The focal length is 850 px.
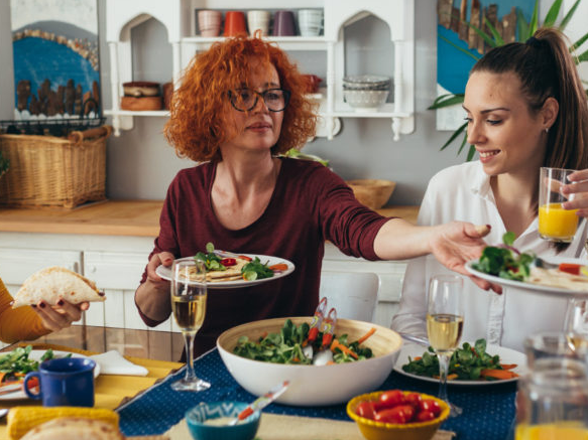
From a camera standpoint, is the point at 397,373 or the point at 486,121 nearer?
the point at 397,373

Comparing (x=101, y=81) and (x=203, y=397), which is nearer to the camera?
(x=203, y=397)

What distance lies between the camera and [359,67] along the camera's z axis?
3670mm

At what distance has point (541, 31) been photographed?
2.21 metres

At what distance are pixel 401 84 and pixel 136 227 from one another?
4.09 ft

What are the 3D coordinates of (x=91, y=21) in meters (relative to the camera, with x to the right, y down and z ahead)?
(-0.91, -0.90, 3.86)

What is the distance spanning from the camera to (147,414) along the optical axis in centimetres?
147

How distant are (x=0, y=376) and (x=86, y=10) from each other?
8.57ft

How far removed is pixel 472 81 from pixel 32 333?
49.4 inches

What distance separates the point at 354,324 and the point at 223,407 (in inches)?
18.5

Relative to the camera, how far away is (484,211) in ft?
7.29

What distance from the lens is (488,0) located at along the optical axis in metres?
3.47

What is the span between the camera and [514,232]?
2.23 metres

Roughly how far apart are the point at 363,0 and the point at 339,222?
155 cm

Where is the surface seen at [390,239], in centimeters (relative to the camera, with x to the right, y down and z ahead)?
(22, 4, 194)

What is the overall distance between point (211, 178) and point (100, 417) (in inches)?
47.7

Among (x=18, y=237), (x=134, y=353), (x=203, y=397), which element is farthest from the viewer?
(x=18, y=237)

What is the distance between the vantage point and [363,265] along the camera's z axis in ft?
10.5

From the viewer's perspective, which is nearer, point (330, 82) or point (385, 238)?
point (385, 238)

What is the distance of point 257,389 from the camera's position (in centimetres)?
149

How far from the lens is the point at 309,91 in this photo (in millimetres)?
2604

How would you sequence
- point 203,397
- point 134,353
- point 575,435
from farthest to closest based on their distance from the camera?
point 134,353
point 203,397
point 575,435

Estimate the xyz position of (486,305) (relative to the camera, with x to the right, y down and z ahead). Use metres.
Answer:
(0.49, 0.22, 2.15)
